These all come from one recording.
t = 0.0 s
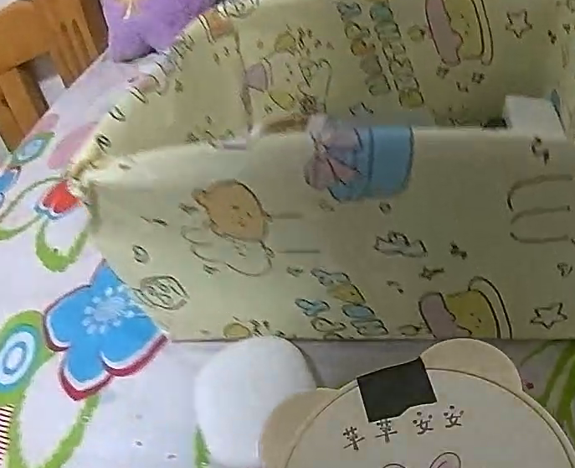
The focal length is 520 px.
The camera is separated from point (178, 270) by 18.5 cm.
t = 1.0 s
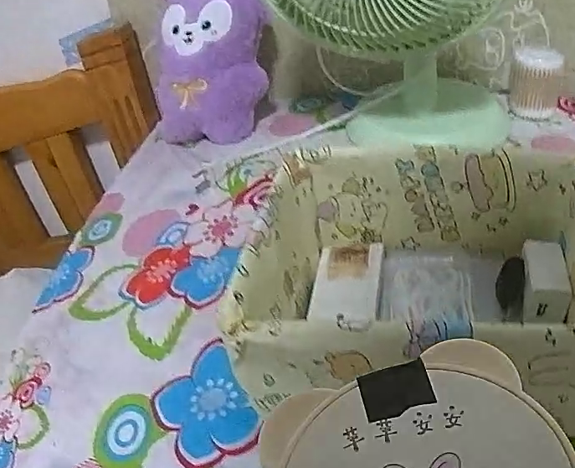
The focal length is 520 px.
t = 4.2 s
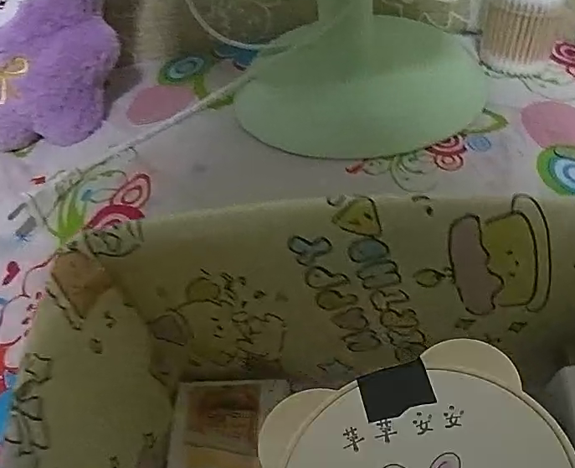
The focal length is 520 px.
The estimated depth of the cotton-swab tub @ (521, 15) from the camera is 31.8 cm.
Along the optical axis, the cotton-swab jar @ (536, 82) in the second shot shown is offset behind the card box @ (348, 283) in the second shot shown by 16.3 cm.
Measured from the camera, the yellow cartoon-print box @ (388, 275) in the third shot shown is 15.0 cm away.
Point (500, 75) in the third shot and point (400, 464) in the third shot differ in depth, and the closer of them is point (400, 464) in the third shot.
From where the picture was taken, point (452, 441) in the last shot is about 10.6 cm away.
